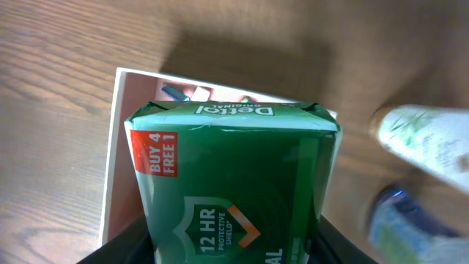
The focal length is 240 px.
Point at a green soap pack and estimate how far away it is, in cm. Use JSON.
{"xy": [233, 160], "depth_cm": 5.7}
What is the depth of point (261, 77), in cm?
28.7
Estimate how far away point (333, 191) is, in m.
0.306
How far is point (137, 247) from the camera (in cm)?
6.1
